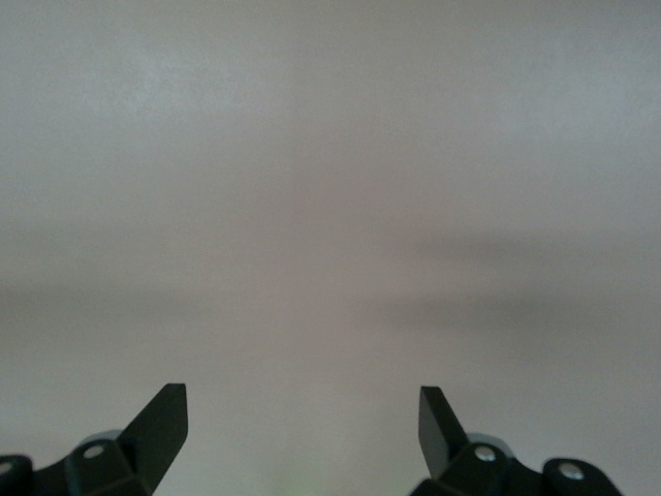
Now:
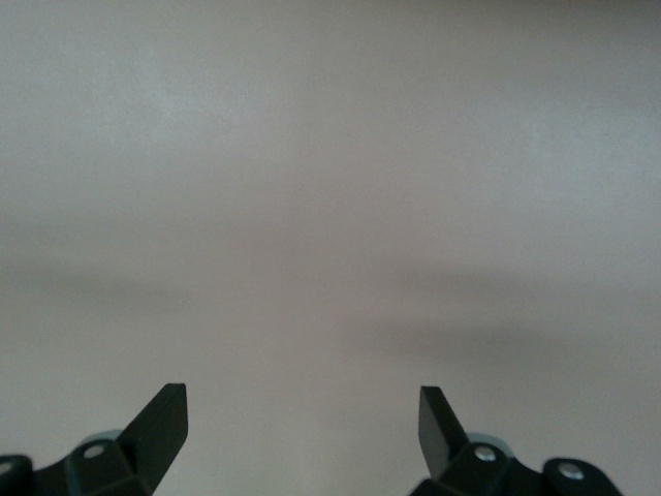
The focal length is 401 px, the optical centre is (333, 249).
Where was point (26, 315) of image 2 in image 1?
[32, 303]
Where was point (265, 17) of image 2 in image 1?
out of view
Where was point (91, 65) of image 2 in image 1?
[60, 27]
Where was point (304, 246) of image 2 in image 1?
[310, 204]
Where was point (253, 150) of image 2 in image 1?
[246, 104]
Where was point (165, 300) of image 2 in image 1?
[171, 275]
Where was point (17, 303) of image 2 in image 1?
[21, 291]
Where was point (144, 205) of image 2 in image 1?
[137, 176]
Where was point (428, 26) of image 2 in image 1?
out of view
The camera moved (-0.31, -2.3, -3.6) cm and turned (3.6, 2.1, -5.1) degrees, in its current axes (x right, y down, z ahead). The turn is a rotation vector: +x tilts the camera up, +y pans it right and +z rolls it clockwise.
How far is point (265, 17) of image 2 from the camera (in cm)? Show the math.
Same point in image 1: out of view, so can't triangulate
Depth by eye ≈ 47.5 cm
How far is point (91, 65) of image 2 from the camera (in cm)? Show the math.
Same point in image 1: (60, 27)
Lens distortion: small
With the camera's turn undone = (60, 27) rotated by (-3.6, -2.1, 5.1) degrees = (68, 30)
Shift in y = 30 − 65 = -35 px
Pixels from centre = 30 − 249 = -219 px
Depth = (focal length × move down − pixels from centre × move ahead) / shift = (401 × (-2.3) − (-219) × (-3.6)) / (-35) = (-922.3 − 788.4) / (-35) = -1710.7 / (-35) = 48.9 cm
